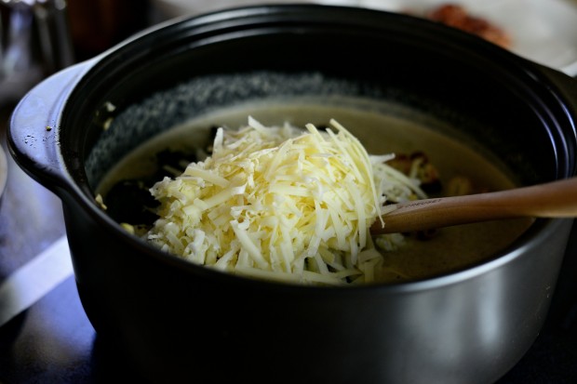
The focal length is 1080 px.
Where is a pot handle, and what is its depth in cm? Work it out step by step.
Location: (42, 127)
Endpoints: (33, 178), (53, 74)
Size in pixels = sqrt((53 - 33)^2 + (178 - 74)^2) = 106 px
True size: about 5.0 cm
Distance from the camera = focal length * true size / size in pixels = 1080 * 5.0 / 106 = 50.9 cm
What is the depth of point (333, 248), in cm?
53.9
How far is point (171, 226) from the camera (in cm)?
53.3
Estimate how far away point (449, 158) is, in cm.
67.1
